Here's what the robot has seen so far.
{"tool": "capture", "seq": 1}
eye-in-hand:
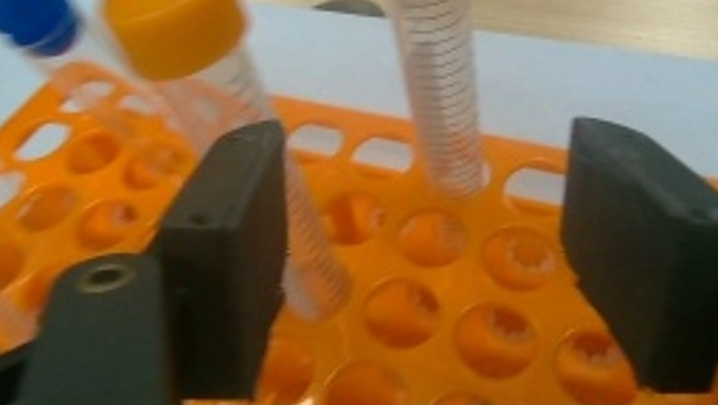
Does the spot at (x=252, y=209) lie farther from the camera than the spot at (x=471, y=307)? nope
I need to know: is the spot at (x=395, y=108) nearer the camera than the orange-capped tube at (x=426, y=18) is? nope
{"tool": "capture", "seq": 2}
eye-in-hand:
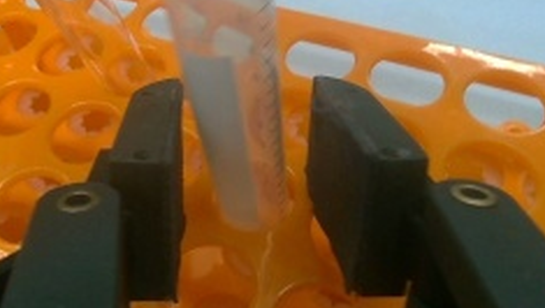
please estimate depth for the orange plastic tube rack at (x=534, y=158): 11.6 centimetres
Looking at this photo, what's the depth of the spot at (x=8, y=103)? 12.8 centimetres
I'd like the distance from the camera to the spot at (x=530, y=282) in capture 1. 14.7 centimetres
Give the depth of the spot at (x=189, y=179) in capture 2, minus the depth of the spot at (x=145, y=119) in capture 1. -9.9 centimetres
